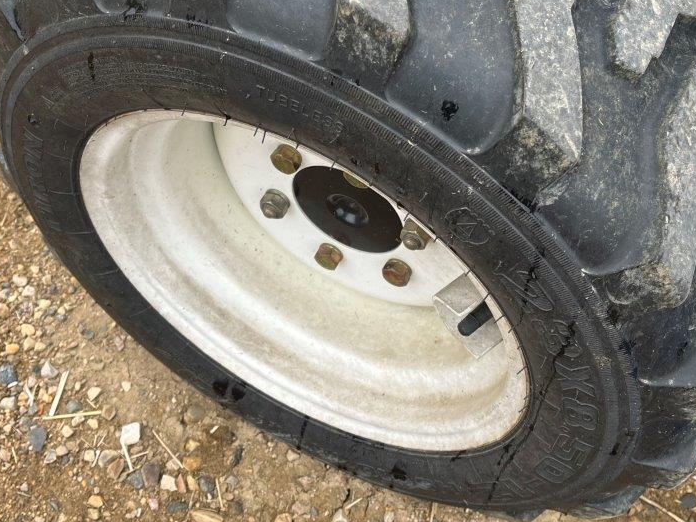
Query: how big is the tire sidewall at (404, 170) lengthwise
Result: 43.7 centimetres.
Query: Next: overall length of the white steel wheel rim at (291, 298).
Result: 38.4 centimetres.
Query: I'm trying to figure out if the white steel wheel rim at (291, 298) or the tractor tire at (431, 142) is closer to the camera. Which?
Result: The tractor tire.
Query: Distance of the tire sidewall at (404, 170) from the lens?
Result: 83.6 centimetres.
